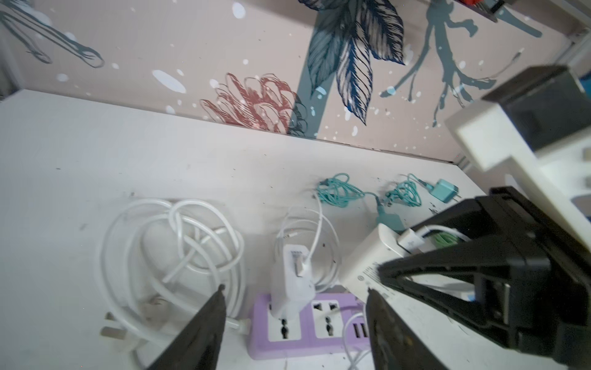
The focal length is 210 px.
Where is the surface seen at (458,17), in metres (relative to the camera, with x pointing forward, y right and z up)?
(0.468, 0.372, 0.346)

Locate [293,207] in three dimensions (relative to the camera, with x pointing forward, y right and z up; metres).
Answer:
(0.365, -0.001, -0.044)

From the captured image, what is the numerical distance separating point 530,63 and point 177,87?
907 millimetres

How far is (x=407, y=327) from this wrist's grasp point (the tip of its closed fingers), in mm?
46

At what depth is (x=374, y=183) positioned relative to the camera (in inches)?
19.38

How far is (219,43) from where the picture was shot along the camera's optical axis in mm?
422

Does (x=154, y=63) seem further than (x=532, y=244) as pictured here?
Yes

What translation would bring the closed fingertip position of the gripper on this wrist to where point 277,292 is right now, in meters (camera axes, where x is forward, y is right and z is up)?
(0.105, -0.016, -0.050)

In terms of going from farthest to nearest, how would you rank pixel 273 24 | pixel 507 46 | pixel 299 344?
1. pixel 507 46
2. pixel 273 24
3. pixel 299 344

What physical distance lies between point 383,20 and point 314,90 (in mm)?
196

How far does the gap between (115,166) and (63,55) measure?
262mm

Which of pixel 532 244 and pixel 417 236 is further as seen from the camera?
pixel 417 236

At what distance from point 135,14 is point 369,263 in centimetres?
52.3

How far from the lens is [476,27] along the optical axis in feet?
1.596

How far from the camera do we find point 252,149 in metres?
0.443

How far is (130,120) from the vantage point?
1.295 feet

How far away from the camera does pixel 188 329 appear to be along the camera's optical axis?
0.234 ft

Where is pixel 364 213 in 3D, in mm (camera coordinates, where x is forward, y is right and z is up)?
(409, 138, -60)

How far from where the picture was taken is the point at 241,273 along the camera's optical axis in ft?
0.849

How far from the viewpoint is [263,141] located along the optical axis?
47.7cm

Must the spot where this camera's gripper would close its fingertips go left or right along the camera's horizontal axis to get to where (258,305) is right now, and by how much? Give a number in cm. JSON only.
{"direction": "left", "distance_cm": 3.8}

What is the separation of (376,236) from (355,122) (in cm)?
48.9

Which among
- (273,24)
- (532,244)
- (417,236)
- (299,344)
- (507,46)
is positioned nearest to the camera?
(532,244)

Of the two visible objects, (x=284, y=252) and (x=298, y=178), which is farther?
(x=298, y=178)

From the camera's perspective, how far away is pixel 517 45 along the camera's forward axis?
1.713 ft

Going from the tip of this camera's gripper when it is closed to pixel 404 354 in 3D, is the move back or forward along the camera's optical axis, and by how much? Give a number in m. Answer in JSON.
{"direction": "back", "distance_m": 0.032}

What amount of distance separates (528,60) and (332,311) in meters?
0.795
